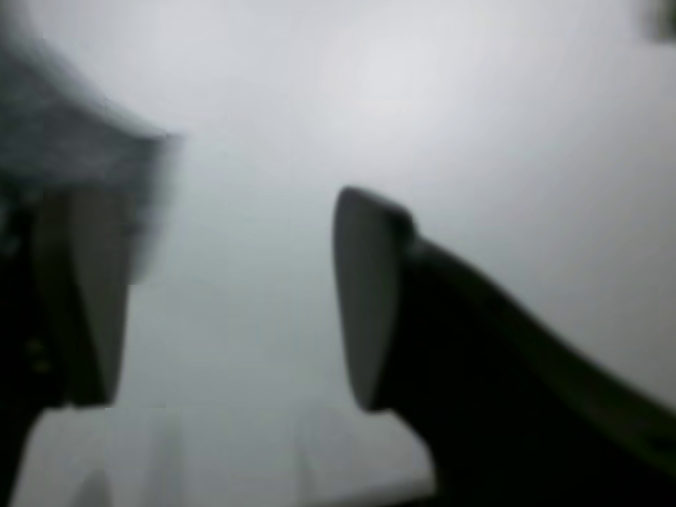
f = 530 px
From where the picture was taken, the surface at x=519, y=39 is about 13.7 inches away.
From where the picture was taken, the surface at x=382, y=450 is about 10.1 inches away.
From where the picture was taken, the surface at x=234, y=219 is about 8.9 inches away.
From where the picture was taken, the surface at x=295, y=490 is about 8.9 inches away.
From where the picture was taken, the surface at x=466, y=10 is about 12.7 inches away.
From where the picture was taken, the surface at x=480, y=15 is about 13.0 inches away.
